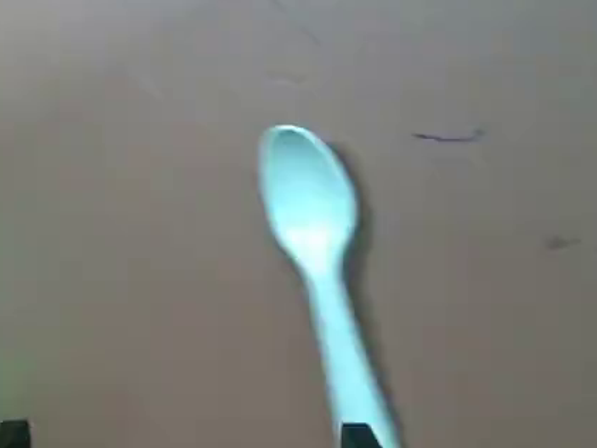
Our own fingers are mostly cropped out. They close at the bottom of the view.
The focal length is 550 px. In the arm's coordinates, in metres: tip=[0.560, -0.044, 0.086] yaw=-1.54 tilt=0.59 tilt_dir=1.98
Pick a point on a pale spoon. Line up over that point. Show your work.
Pale spoon: at (316, 250)
Where the gripper would land: (311, 314)
Gap right in the image ≈ 0.004 m
Gap up in the image ≈ 0.030 m
Image right, in the arm's axes = (cos(yaw), sin(yaw)) = (cos(-1.54), sin(-1.54)) = (0.031, -1.000)
Image up, in the arm's axes = (-sin(yaw), cos(yaw)) = (1.000, 0.031)
Move = gap right × image right + gap up × image up = 0.004 × (0.031, -1.000) + 0.030 × (1.000, 0.031) = (0.030, -0.003) m
Target = tip + move = (0.560, -0.044) + (0.030, -0.003) = (0.590, -0.047) m
Distance to move = √(0.030² + (-0.003)²) = 0.030 m
Lined up before moving (within 0.02 m)? 0.030 ≥ 0.02, so no
